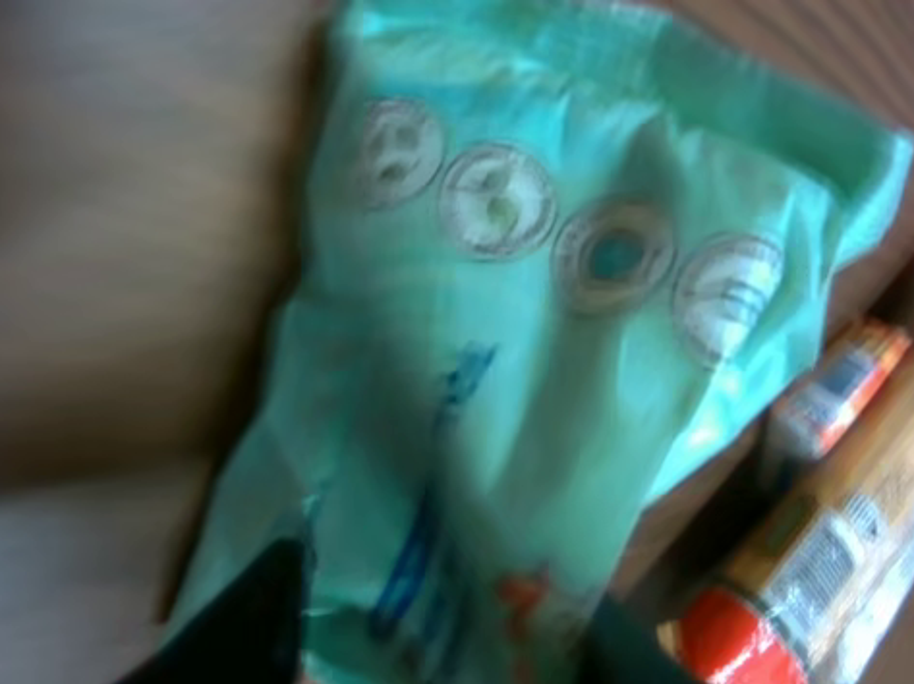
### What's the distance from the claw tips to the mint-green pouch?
0.022 m

